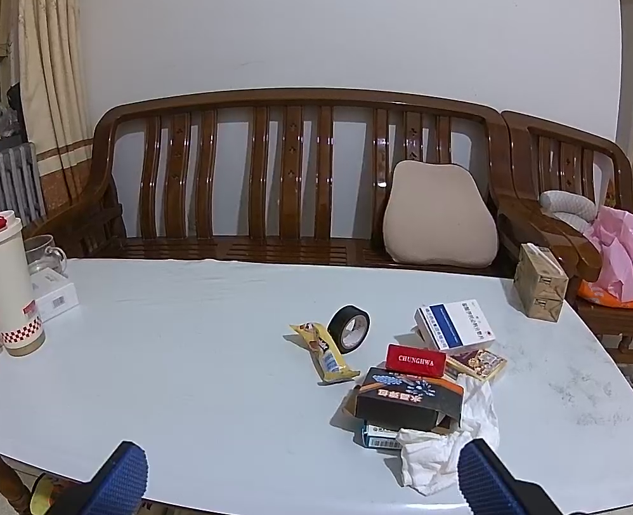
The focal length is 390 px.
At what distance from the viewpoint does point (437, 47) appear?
134.9 cm

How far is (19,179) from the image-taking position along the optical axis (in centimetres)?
108.1

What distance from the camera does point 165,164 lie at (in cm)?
150.3

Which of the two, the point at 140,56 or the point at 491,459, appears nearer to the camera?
the point at 491,459

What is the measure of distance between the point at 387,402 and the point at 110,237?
62.13 inches

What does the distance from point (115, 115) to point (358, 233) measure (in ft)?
3.738

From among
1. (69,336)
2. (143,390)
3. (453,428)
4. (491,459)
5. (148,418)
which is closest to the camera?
(491,459)

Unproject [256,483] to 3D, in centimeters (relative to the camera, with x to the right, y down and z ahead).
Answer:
(-4.9, 18.3, 27.7)

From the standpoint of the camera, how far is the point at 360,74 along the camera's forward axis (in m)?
1.416

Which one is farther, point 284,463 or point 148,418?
point 148,418

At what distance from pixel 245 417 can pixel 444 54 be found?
5.007 feet

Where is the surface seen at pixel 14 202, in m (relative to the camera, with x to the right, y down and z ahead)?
(-1.045, -0.254, 1.061)

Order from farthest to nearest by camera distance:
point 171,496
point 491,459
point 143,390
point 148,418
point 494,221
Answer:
point 494,221
point 143,390
point 148,418
point 171,496
point 491,459

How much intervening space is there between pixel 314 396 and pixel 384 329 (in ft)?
0.522

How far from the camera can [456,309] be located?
0.436 metres

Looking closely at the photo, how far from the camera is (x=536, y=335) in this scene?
0.488 meters

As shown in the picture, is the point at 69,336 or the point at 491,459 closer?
the point at 491,459

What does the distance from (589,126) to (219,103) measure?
5.227 ft

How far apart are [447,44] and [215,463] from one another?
1.605 metres

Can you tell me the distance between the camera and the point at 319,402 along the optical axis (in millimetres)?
368

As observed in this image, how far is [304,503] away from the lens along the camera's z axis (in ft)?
0.855

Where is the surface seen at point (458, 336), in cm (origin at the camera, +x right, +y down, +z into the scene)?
(16.1, 8.4, 41.0)

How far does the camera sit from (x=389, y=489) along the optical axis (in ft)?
0.890
